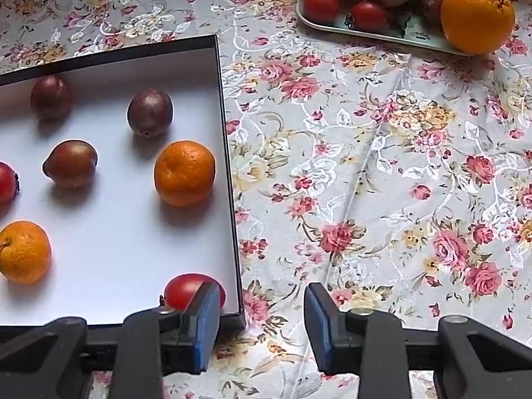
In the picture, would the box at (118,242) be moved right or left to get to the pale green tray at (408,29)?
Right.

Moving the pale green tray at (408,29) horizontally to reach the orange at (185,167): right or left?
Left.

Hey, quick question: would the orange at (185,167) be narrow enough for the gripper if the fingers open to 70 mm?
Yes.

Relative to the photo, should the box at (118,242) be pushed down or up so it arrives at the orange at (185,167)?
Up.

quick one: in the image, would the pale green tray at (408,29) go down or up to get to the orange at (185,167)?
Down.

